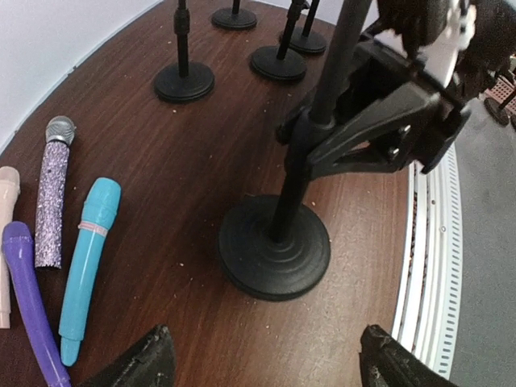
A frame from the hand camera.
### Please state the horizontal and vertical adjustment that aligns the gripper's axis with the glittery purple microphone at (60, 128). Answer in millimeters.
312 millimeters left, 56 millimeters up

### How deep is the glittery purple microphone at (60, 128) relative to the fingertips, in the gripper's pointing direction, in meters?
0.269 meters

